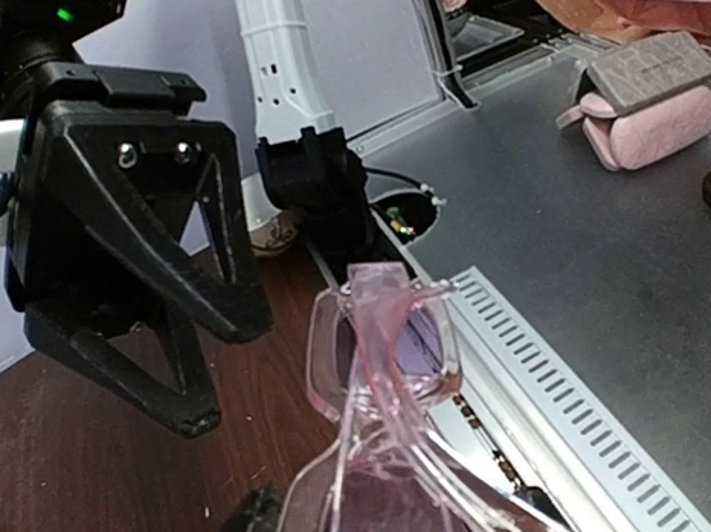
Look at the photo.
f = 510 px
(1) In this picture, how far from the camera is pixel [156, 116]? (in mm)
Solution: Approximately 150 millimetres.
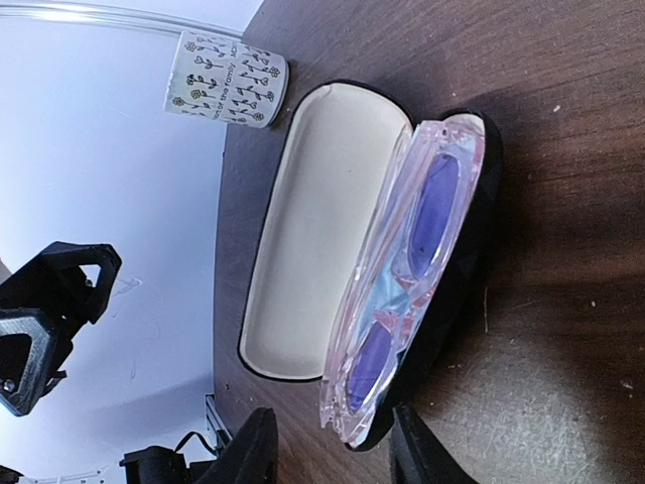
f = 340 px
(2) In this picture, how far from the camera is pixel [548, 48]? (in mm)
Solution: Approximately 102 millimetres.
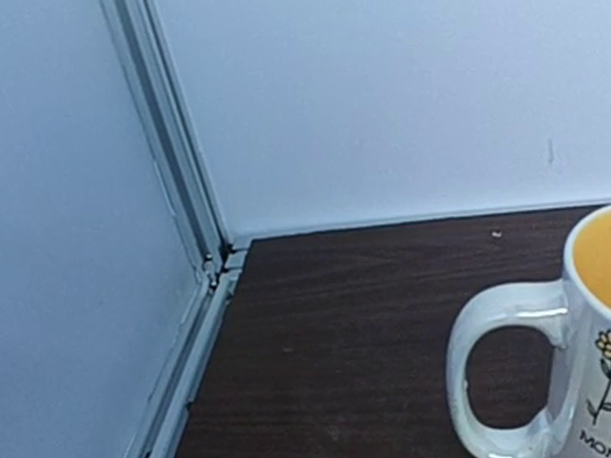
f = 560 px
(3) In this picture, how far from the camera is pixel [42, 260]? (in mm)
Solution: Approximately 298 millimetres.
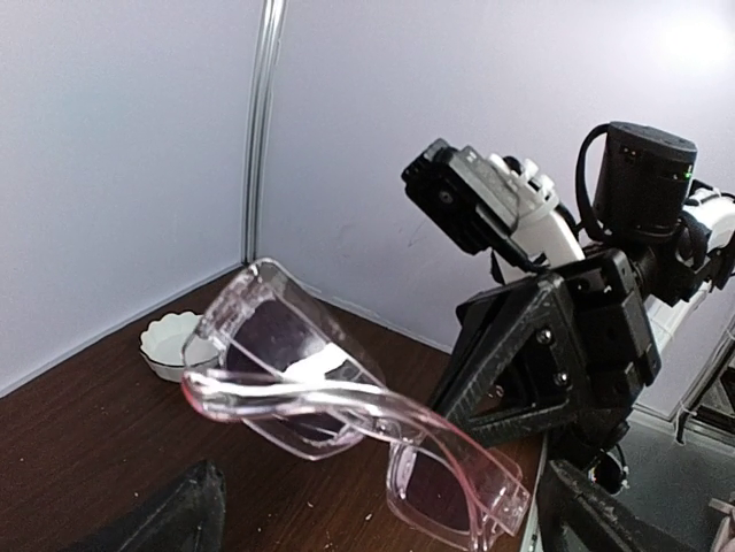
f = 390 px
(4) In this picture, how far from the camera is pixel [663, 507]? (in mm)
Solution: Approximately 412 millimetres.
